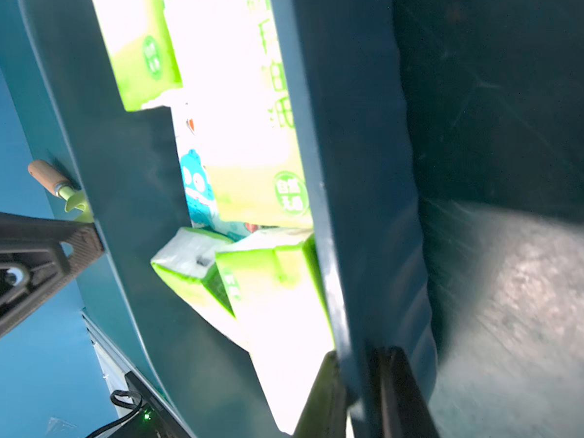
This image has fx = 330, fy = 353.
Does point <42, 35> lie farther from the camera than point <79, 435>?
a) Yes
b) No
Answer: b
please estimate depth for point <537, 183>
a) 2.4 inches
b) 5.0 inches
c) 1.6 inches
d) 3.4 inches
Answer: d
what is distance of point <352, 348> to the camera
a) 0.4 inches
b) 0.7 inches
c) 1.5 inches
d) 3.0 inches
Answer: d
